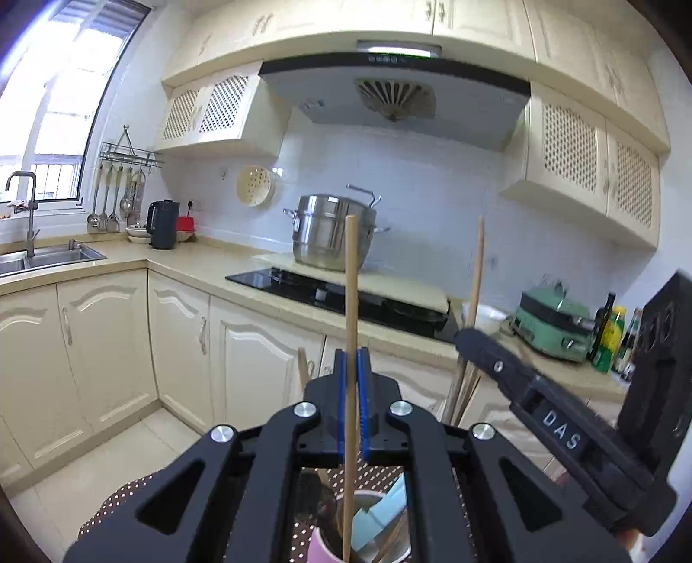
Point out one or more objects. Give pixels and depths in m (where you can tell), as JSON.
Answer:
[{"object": "pink holder", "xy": [318, 548]}, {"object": "wooden chopstick", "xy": [349, 303], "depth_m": 0.141}]

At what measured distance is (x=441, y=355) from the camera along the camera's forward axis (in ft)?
1.93

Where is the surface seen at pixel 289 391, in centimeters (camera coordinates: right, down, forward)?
(-17.6, 30.2, 74.2)

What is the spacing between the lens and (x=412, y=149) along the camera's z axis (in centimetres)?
105.5

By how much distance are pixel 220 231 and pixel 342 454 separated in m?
1.58

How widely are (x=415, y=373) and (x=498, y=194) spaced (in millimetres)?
870

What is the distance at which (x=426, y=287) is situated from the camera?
3.236ft

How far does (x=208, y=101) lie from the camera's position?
0.96 metres

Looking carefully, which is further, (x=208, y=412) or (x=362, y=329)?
(x=208, y=412)

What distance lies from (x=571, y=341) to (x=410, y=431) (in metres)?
0.83

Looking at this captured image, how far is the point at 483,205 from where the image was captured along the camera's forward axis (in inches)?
39.72

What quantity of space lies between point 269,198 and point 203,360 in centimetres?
85.3

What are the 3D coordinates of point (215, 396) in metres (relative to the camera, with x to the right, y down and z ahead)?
(-0.502, 0.400, 0.860)

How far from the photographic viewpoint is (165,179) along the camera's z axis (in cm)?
128.7

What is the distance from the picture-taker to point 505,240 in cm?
100.5

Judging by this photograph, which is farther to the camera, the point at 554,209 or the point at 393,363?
the point at 554,209

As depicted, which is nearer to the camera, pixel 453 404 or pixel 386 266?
pixel 453 404

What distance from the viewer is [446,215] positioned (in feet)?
3.50
